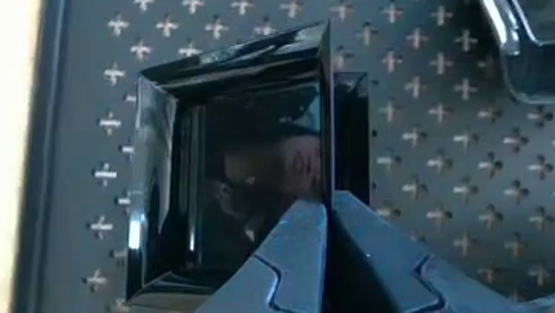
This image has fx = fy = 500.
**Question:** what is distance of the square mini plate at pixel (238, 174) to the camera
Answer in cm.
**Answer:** ~13.4 cm

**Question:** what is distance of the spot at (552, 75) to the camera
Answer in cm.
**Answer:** ~13.6 cm

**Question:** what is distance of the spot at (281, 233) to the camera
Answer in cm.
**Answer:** ~8.4 cm

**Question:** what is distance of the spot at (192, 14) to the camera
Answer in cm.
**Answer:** ~15.9 cm

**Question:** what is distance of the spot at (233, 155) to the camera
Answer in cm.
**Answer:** ~13.5 cm

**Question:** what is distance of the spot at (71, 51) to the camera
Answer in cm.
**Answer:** ~15.8 cm

